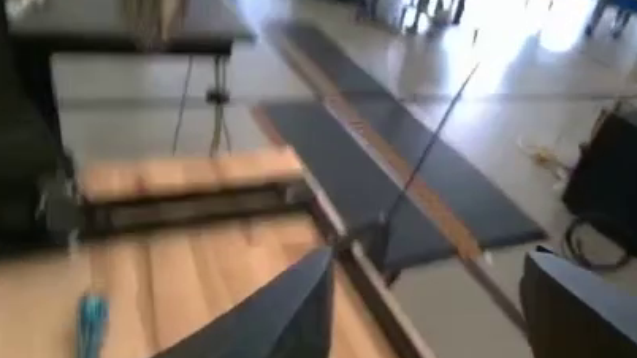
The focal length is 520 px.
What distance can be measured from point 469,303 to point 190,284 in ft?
4.744

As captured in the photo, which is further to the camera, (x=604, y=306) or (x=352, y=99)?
(x=352, y=99)

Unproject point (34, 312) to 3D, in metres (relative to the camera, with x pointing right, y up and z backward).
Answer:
(-0.297, -0.142, -0.580)

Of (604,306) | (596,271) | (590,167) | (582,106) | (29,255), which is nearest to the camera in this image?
(604,306)

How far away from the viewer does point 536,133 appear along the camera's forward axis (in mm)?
3246

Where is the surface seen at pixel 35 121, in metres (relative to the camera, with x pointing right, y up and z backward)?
(-0.299, 0.062, -0.589)

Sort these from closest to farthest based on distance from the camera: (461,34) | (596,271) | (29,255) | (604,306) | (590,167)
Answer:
(604,306)
(29,255)
(596,271)
(590,167)
(461,34)

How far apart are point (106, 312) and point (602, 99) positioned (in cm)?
443.9

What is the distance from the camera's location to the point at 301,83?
338.9 cm

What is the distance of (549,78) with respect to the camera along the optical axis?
4.281 metres

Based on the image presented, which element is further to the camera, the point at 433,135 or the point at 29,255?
the point at 433,135

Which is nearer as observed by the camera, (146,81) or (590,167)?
(590,167)

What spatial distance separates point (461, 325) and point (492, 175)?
46.20 inches

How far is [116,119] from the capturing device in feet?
8.551

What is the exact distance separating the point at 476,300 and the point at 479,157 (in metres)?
1.184

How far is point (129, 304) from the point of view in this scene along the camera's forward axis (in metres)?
0.603

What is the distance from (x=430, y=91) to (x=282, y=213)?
9.954 ft

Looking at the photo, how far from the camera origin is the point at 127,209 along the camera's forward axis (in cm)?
73.1

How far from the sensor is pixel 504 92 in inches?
150.71

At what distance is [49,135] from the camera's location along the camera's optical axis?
608mm

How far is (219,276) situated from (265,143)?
6.693 ft

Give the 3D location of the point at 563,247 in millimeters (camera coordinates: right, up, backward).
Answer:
(1117, -316, -2222)

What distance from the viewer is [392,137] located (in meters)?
2.933
